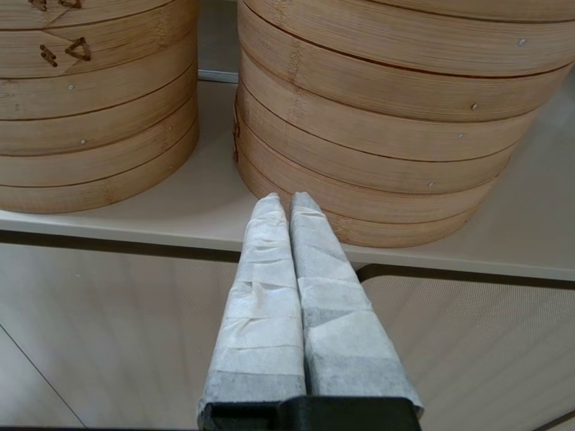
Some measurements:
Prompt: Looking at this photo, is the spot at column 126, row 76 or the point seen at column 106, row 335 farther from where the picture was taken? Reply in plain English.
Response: That would be the point seen at column 106, row 335.

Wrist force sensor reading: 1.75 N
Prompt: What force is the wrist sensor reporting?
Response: The wrist sensor is reporting a force of 1.75 N.

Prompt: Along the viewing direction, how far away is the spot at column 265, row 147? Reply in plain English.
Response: Approximately 314 millimeters.

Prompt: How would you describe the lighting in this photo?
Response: Soft and rather dim

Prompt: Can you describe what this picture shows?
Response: A gripper with two fingers wrapped in whitish tape points toward two stacks of round bamboo steamers on a pale surface.

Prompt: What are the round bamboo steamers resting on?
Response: The bamboo steamers are resting on a pale, flat shelf or tabletop.

